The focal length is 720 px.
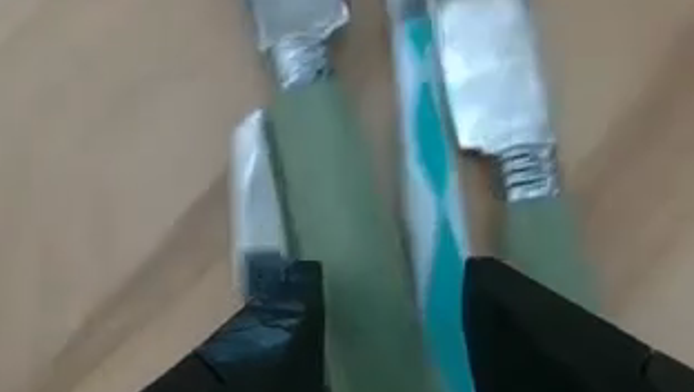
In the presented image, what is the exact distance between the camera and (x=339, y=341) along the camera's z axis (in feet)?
0.39

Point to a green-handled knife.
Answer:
(350,263)

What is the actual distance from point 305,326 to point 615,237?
7.0 cm

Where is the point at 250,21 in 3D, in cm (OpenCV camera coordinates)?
(-1.8, -3.2, 12.8)

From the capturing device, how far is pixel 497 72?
12.7 centimetres

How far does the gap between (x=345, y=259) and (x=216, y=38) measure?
4.5 centimetres

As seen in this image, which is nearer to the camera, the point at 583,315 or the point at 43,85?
the point at 583,315

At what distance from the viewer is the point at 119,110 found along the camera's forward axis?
12.4 centimetres

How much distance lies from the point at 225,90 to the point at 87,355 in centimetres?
5.0

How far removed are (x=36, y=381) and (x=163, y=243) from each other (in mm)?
30

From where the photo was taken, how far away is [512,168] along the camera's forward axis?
0.413 feet

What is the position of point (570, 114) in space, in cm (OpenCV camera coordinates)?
(4.0, -1.5, 13.1)

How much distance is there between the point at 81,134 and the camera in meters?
0.12

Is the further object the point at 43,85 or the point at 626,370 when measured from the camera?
the point at 43,85

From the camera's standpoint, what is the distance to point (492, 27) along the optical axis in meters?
0.13

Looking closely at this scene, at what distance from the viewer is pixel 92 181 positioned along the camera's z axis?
0.12m

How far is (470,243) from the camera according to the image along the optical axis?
0.12m
